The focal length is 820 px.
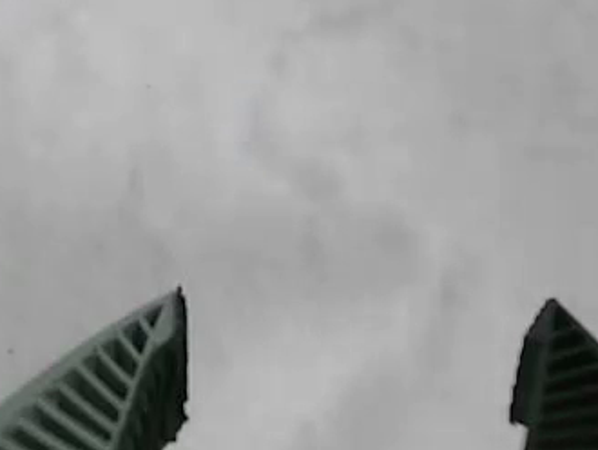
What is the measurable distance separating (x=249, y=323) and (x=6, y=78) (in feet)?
0.195

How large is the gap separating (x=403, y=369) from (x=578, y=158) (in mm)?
44

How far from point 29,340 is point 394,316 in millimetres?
63

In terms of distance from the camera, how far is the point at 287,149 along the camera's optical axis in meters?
0.137

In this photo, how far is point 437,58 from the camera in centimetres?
13.4

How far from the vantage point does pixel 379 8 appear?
0.134m

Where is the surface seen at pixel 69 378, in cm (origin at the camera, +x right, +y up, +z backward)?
(-3.0, -2.0, -10.7)

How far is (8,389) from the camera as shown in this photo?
143 millimetres

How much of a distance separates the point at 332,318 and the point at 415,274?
15 mm

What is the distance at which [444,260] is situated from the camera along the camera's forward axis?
13.8cm

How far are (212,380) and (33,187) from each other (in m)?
0.045

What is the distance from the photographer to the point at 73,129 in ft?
0.453

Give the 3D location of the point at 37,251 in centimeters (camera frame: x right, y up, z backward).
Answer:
(-4.5, -0.5, -14.0)

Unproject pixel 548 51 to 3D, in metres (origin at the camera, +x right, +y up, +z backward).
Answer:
(0.039, 0.027, -0.133)

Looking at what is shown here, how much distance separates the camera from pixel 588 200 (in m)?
0.136

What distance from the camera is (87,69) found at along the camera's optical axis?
0.137 meters

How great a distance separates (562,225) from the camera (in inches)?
5.37
